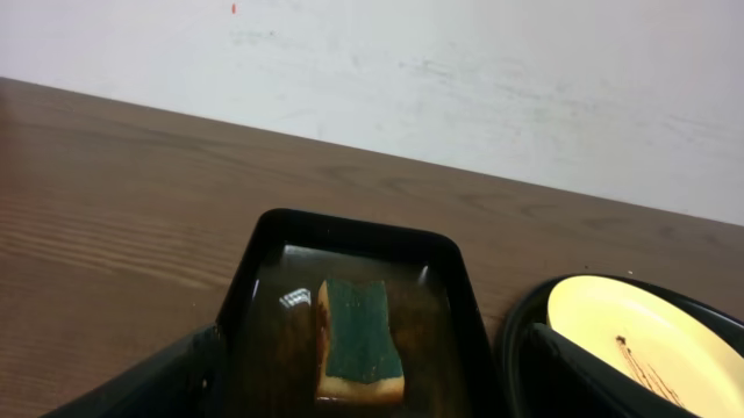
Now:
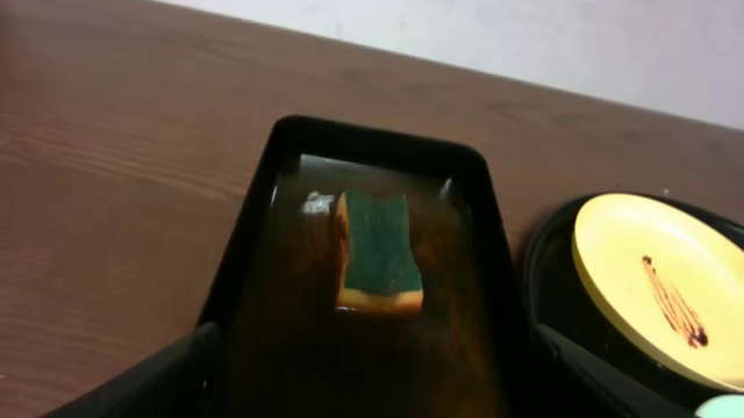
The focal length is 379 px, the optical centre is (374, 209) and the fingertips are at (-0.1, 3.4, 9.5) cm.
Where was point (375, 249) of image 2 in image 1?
[355, 336]
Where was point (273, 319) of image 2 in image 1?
[252, 414]
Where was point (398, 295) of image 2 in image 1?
[379, 382]
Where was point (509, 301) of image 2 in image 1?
[490, 385]
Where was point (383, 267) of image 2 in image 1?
[363, 354]
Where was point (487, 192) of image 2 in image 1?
[462, 277]
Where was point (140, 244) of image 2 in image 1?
[116, 336]
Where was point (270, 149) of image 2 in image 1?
[255, 241]
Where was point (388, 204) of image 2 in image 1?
[368, 291]
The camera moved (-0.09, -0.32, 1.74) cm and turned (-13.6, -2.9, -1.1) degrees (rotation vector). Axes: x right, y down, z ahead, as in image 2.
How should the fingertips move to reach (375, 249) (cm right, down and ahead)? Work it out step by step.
Match in image 1: (355, 336)
Lens distortion: small
With the camera's turn undone = (355, 336) rotated by (13.6, 2.9, 1.1) degrees = (373, 241)
Shift in y = 241 − 249 = -8 px, too small to triangulate
Estimated depth ≈ 25.8 cm
Right of the camera = (x − centre x) × depth ÷ focal length = (375 − 374) × 25.8 ÷ 379 = 0.1 cm
Down from the camera = (y − centre y) × depth ÷ focal length = (249 − 209) × 25.8 ÷ 379 = 2.7 cm
Offset = (right, down, depth) − fingertips = (0.1, 2.7, 25.8) − (-0.1, 3.4, 9.5) = (0.2, -0.7, 16.3) cm
Would closing now pinch that exact spot? no
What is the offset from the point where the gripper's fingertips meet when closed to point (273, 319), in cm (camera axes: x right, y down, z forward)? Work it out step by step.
Match in image 1: (252, 414)
Lens distortion: small, but the shift is too small to rely on once the turn is undone
Estimated depth ≈ 23.9 cm
Right of the camera = (x − centre x) × depth ÷ focal length = (273 − 374) × 23.9 ÷ 379 = -6.4 cm
Down from the camera = (y − centre y) × depth ÷ focal length = (319 − 209) × 23.9 ÷ 379 = 6.9 cm
Offset = (right, down, depth) − fingertips = (-6.4, 6.9, 23.9) − (-0.1, 3.4, 9.5) = (-6.3, 3.5, 14.4) cm
Would closing now pinch that exact spot? no
